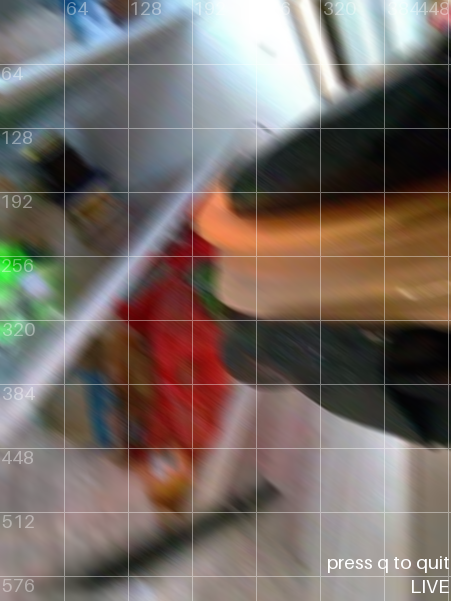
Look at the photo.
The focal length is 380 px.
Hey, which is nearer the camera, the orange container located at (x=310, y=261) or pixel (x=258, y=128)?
orange container located at (x=310, y=261)
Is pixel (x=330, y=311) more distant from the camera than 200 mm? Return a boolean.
false
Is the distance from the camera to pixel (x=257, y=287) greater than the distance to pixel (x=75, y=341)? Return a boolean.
false
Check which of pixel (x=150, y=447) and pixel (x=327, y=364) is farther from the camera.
pixel (x=150, y=447)
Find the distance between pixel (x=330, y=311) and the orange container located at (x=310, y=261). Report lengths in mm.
11
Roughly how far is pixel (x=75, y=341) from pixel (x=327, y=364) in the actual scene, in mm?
223
